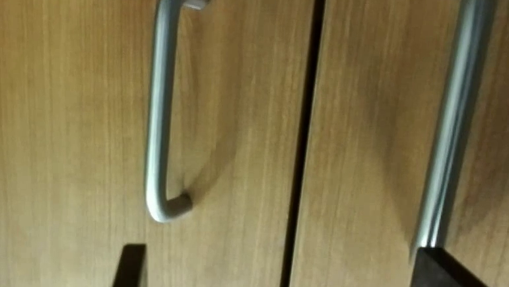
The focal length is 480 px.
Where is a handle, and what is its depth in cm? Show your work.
Position in the image: (455, 110)
Edge pixels: (440, 109), (472, 115)
Size in the image = √((472 - 440)² + (115 - 109)²) = 33 px
True size ≈ 1.0 cm
Depth = focal length · true size / size in the image = 480 · 1.0 / 33 = 14.5 cm
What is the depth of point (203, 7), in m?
0.215
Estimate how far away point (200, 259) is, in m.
0.241
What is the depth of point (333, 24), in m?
0.196
